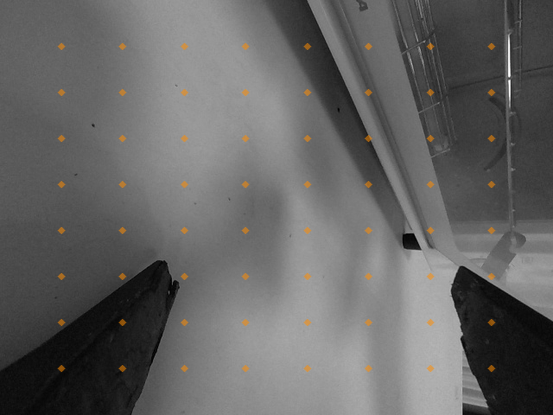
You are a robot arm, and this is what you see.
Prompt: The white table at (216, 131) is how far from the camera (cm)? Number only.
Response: 13.2

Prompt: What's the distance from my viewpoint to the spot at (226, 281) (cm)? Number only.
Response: 13.2

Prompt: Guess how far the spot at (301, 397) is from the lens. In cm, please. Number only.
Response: 17.8

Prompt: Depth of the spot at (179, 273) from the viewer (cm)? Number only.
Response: 11.3

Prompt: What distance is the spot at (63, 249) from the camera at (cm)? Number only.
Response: 8.4

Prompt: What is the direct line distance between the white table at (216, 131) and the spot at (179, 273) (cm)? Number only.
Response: 5.6

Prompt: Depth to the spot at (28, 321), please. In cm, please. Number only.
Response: 7.8

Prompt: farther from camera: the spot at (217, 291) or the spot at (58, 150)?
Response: spot at (217, 291)

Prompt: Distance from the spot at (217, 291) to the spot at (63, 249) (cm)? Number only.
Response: 5.7

